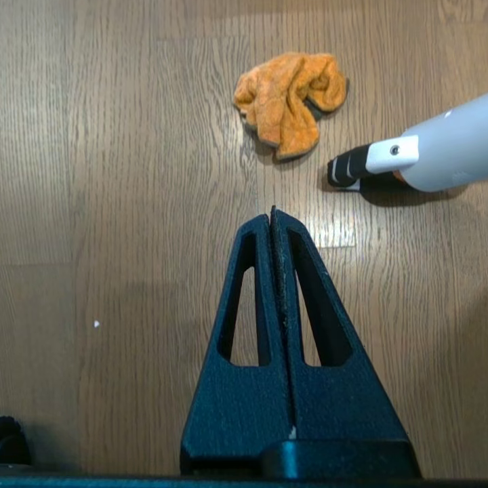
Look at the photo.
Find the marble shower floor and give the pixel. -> Not visible.
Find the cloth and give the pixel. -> column 289, row 101
